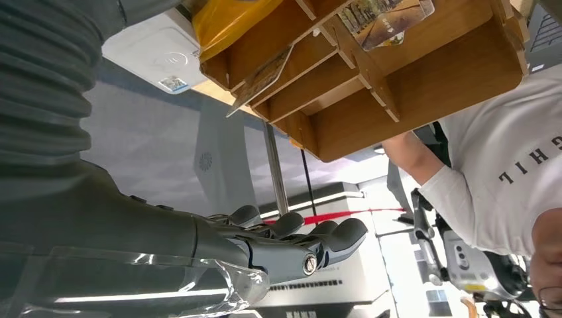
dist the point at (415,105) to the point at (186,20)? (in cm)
22 cm or so.
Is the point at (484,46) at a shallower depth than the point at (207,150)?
Yes
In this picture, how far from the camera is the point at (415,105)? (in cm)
Somewhere near 27 cm.
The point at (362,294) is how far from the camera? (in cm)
Roughly 433 cm.
